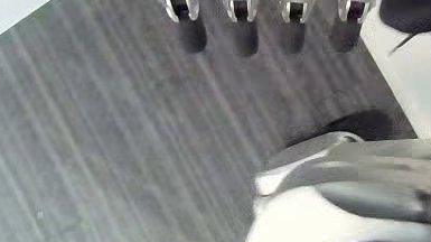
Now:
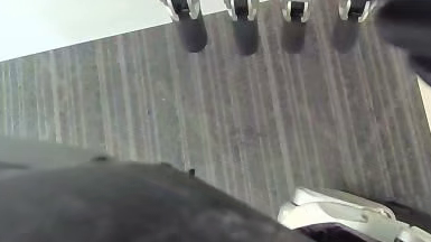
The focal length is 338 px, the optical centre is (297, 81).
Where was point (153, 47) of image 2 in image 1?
[50, 27]
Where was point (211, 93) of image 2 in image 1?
[123, 55]
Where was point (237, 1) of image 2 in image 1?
on the gripper
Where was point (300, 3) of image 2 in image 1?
on the gripper
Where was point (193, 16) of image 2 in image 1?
on the gripper
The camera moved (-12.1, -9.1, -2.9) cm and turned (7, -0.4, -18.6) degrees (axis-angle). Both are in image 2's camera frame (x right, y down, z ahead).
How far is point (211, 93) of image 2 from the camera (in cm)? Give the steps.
Match in image 1: (123, 55)
Lens distortion: small
Without the rotation = (123, 55) rotated by (-7, 0.4, 18.6) degrees = (138, 43)
Disparity in x = 138 - 211 = -73 px
Pixels from centre = 138 - 297 = -159 px
Depth = (focal length × move right - pixels from centre × move ahead) / disparity = (338 × (-12.1) - (-159) × (-2.9)) / (-73) = (-4089.8 - 461.1) / (-73) = -4550.9 / (-73) = 62.3 cm
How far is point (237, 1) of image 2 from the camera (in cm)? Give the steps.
Match in image 1: it moves with the camera, so can't triangulate
Depth by eye ≈ 15.2 cm
